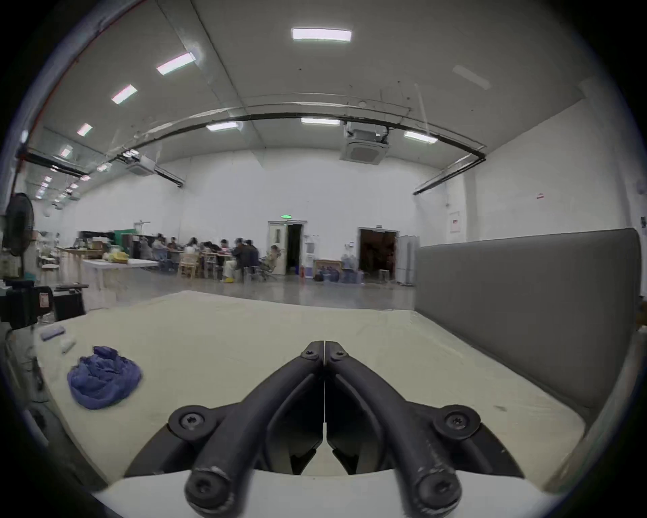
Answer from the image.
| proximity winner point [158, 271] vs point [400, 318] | Point [400, 318]. |
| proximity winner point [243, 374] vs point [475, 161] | Point [243, 374]. |
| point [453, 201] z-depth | 677cm. |
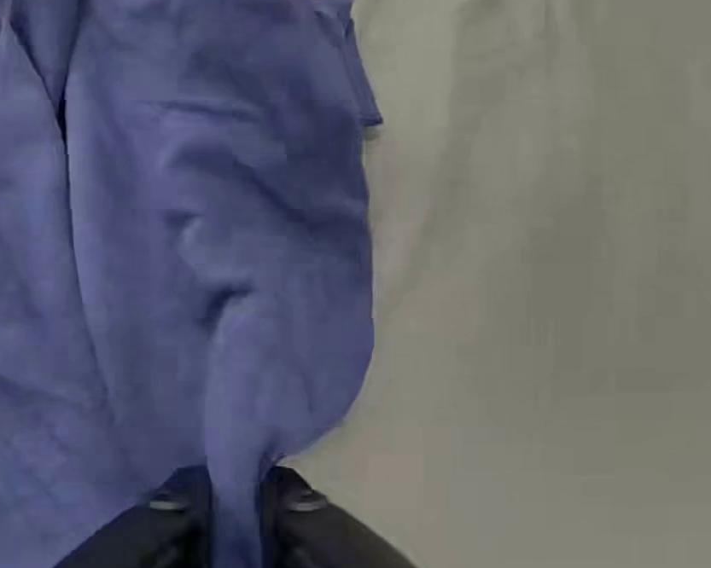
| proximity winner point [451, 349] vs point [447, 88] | Point [451, 349]. |
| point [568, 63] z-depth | 21cm. |
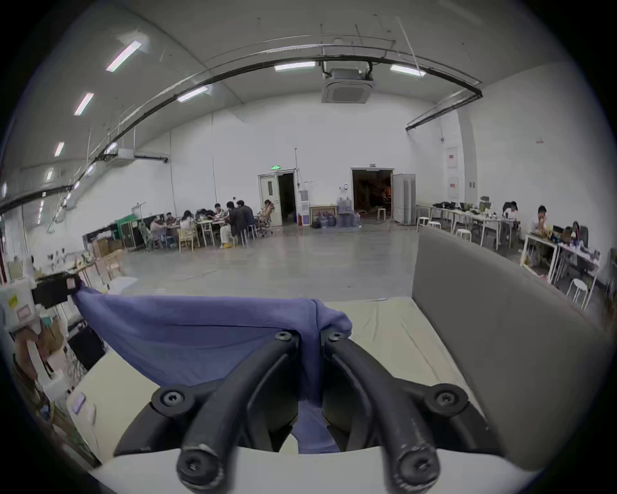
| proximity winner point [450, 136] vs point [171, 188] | Point [450, 136]. |
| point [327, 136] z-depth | 593cm. |
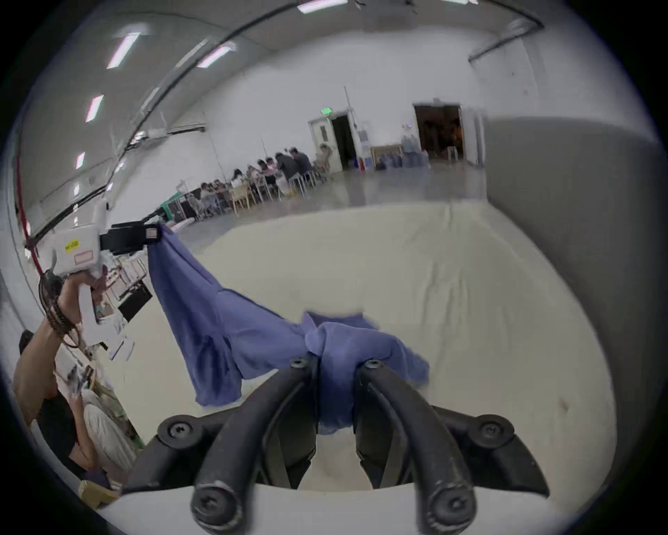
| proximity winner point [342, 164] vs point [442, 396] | Point [442, 396]. |
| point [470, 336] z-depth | 36cm. |
